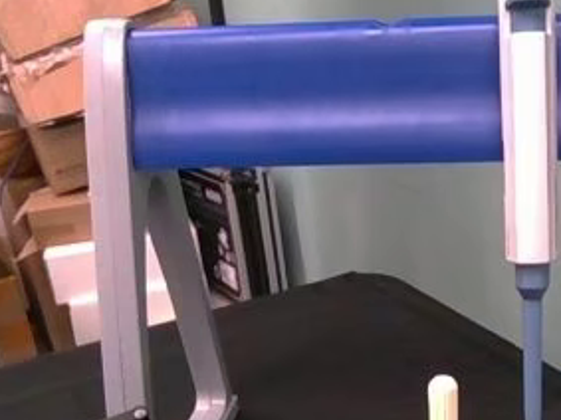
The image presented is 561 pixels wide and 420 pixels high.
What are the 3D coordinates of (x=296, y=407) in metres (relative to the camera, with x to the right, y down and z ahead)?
(0.011, 0.144, 0.563)

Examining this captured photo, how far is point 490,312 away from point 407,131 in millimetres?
778

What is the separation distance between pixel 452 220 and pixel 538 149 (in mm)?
811

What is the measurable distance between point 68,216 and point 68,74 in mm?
281

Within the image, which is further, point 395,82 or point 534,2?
point 395,82

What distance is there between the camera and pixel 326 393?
0.577 metres

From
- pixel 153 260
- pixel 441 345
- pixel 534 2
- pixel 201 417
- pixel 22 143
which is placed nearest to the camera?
pixel 534 2

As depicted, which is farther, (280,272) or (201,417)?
(280,272)

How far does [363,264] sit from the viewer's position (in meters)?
1.438

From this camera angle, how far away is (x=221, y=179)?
1.635m

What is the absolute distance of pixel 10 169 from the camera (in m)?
2.107

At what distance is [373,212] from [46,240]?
71.7cm

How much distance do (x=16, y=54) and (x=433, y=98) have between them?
4.740 ft

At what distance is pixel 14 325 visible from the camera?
212.7 centimetres

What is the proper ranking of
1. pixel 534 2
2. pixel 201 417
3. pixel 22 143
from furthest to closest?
pixel 22 143 → pixel 201 417 → pixel 534 2

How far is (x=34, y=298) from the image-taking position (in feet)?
6.891

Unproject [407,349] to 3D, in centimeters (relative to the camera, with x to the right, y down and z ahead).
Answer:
(10.4, 11.4, 62.8)

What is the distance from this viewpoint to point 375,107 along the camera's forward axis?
38.2 cm

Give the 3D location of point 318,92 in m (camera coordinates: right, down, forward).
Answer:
(0.019, -0.056, 0.388)

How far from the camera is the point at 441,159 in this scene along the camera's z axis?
38.0 centimetres

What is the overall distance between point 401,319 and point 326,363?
0.097 meters

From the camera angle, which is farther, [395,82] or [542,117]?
[395,82]

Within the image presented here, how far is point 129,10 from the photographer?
5.601 ft
